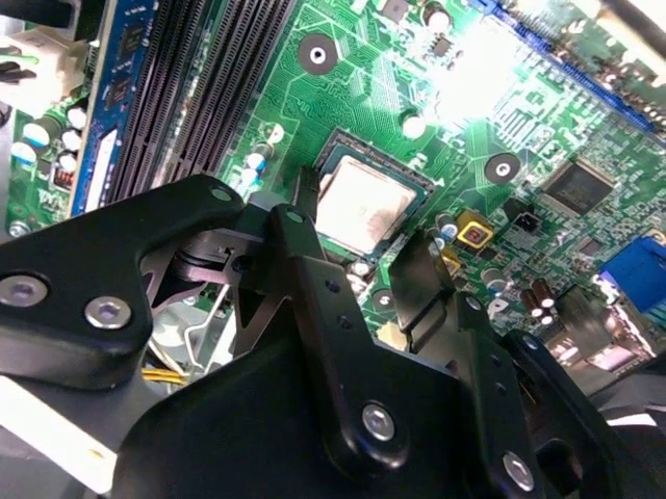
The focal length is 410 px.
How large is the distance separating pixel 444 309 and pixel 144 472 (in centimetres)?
9.3

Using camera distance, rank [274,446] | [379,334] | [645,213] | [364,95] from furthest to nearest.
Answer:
[379,334] > [645,213] > [364,95] > [274,446]

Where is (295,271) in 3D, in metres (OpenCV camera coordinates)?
(-0.008, 0.006, 0.091)

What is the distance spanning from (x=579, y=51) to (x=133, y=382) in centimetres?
10.8

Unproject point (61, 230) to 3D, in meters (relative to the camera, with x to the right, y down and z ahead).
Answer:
(-0.048, -0.003, 0.073)

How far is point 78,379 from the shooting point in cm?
6.2

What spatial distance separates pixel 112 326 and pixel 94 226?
0.025m

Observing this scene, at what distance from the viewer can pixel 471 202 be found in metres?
0.155

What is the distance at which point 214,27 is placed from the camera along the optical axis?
0.388 feet

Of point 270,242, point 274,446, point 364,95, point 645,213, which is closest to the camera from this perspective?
point 274,446

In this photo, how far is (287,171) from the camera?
14.9 centimetres

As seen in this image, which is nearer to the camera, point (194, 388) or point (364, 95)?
point (194, 388)

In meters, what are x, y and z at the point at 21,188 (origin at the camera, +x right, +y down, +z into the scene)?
(-0.119, -0.022, 0.156)

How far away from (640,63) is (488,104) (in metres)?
0.075

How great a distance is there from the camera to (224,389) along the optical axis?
0.064 metres

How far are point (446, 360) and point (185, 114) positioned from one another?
0.109 metres

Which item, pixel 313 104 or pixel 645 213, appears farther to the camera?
pixel 645 213

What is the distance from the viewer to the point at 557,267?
17.3 cm

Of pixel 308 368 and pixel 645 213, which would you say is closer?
pixel 308 368

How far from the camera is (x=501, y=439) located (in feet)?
0.242

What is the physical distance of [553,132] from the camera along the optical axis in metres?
0.138

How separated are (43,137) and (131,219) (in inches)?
3.19

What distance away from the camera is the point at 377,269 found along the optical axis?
175 millimetres
